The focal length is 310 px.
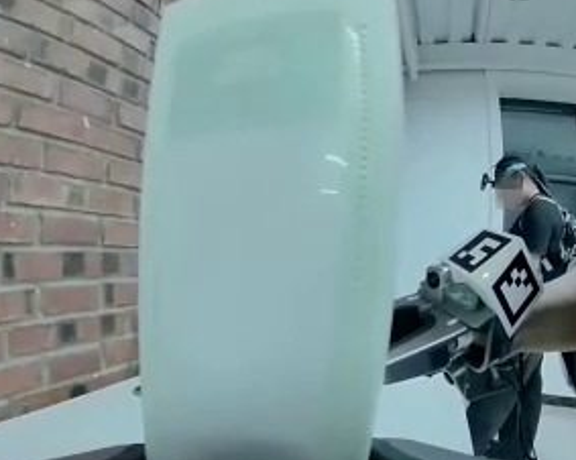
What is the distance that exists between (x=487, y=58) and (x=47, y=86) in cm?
306.8

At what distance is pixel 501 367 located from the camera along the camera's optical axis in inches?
10.57

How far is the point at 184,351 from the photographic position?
0.07 metres

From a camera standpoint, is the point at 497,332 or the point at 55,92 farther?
the point at 55,92

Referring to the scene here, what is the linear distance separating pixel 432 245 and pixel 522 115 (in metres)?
1.63

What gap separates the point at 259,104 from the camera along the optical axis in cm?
6.9

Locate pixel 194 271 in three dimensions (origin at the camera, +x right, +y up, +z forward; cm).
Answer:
(-2.2, -1.0, 7.0)

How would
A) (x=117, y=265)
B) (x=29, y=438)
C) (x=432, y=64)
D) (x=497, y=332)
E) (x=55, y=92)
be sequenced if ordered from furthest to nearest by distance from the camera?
(x=432, y=64) → (x=117, y=265) → (x=55, y=92) → (x=29, y=438) → (x=497, y=332)

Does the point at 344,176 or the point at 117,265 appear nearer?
the point at 344,176

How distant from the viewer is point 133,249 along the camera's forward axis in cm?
58.1

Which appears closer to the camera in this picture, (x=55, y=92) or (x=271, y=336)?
(x=271, y=336)

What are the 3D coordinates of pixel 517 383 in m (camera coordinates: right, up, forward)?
(0.264, -0.159, 0.274)

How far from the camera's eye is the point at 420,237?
2.32 meters

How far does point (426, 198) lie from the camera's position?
2.36 metres

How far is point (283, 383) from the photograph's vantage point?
0.213ft

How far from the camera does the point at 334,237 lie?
0.07 meters

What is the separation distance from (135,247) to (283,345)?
23.92 inches

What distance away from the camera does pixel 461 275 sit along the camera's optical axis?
0.27 meters

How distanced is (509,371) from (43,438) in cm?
59.2

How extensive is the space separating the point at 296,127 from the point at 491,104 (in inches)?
118.99

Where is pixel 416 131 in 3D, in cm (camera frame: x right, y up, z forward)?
(105.6, 83.9, 249.2)

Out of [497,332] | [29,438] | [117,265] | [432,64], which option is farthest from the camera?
[432,64]

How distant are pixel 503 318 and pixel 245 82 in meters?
0.28
